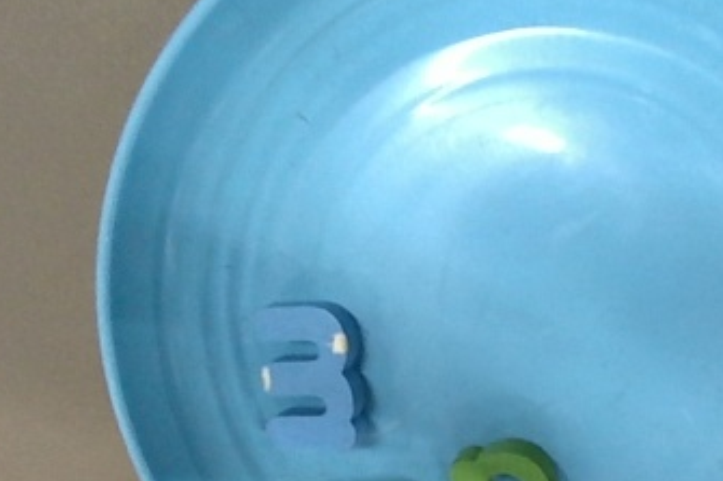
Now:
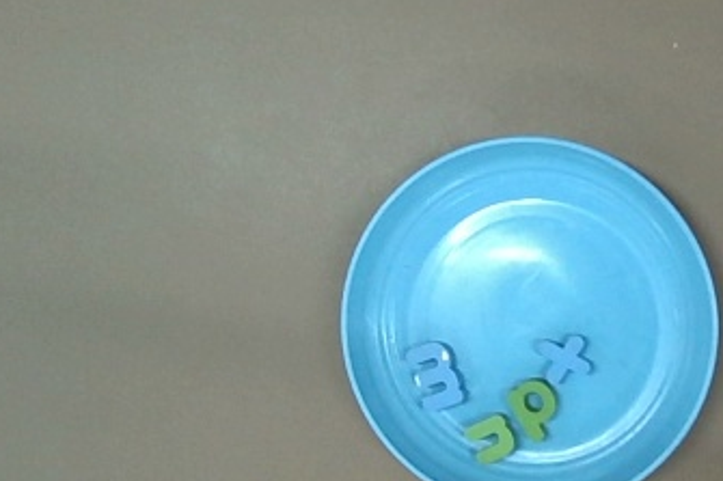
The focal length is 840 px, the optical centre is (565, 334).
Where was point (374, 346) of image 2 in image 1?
[182, 277]
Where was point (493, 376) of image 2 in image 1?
[433, 411]
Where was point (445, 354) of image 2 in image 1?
[341, 340]
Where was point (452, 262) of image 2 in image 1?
[406, 134]
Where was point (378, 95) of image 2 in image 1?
out of view
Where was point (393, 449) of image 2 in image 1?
out of view
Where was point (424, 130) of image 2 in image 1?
out of view
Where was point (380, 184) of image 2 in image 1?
out of view
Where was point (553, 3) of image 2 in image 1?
out of view
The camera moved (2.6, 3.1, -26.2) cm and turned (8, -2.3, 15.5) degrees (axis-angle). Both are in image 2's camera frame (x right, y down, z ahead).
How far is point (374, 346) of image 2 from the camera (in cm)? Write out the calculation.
In image 1: (182, 277)
Lens distortion: small
With the camera's turn undone = (182, 277) rotated by (-8, 2.3, -15.5) degrees = (233, 492)
Shift in y = 492 - 346 = 146 px
Pixels from centre = 492 - 334 = 158 px
Depth = (focal length * move down - pixels from centre * move ahead) / shift = (840 * 3.1 - 158 * (-26.2)) / 146 = (2604 - (-4139.6)) / 146 = 6743.6 / 146 = 46.2 cm
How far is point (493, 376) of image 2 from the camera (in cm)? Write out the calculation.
In image 1: (433, 411)
Lens distortion: small
With the camera's turn undone = (433, 411) rotated by (-8, 2.3, -15.5) degrees = (506, 558)
Shift in y = 558 - 376 = 182 px
Pixels from centre = 558 - 334 = 224 px
Depth = (focal length * move down - pixels from centre * move ahead) / shift = (840 * 3.1 - 224 * (-26.2)) / 182 = (2604 - (-5868.8)) / 182 = 8472.8 / 182 = 46.6 cm
